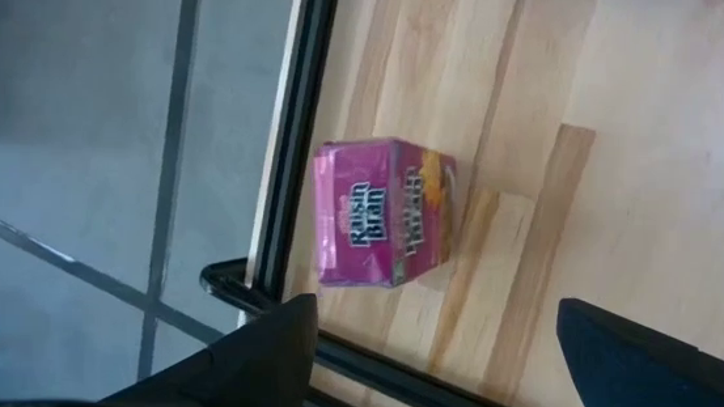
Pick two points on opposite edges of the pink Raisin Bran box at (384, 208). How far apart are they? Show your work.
True size ≈ 6.8 cm
Opposite edges: (384, 139), (384, 285)
Size in the image = 285 - 139 = 146 px
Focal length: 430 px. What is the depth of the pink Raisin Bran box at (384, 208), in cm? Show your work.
Depth = focal length · true size / size in the image = 430 · 6.8 / 146 = 20.0 cm
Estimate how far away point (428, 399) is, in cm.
32.1
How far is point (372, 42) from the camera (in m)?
0.32
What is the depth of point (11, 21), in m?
1.80
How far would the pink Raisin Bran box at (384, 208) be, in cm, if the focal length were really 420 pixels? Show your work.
Depth = focal length · true size / size in the image = 420 · 6.8 / 146 = 19.6 cm
